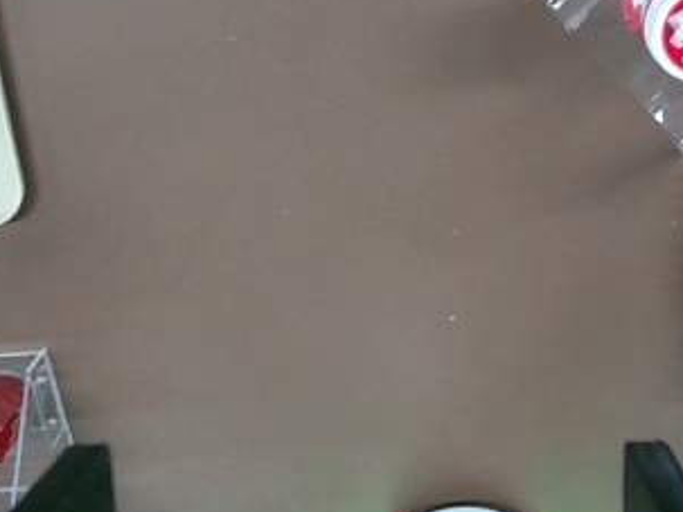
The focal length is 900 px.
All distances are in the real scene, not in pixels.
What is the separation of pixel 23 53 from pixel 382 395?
369mm

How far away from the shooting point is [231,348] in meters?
0.723

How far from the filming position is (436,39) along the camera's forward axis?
597 mm

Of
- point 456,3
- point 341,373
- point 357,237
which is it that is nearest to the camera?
point 456,3

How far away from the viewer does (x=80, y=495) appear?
0.137 meters

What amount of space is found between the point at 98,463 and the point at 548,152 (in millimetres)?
526

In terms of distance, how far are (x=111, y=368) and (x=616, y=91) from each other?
0.443 meters

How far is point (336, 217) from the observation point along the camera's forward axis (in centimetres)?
66.2

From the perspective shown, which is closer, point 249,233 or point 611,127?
point 611,127

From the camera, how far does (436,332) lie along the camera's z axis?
2.301 ft

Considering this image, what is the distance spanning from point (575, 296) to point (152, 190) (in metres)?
0.326

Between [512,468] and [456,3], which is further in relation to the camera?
[512,468]

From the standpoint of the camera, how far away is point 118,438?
784mm

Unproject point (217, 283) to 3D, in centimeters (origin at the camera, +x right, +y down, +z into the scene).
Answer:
(-9.3, 1.9, 69.7)

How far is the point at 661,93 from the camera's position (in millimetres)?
585

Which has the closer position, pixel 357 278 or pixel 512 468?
pixel 357 278

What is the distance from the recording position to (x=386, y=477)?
765 mm

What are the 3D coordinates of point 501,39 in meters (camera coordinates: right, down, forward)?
(0.109, -0.147, 0.592)

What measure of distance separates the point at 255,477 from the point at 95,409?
140 millimetres

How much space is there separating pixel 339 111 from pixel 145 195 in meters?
0.157

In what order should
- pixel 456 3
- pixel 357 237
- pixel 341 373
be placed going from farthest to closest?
pixel 341 373
pixel 357 237
pixel 456 3

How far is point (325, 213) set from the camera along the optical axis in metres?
0.662

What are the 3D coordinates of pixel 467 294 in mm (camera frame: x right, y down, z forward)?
(96, 29, 683)
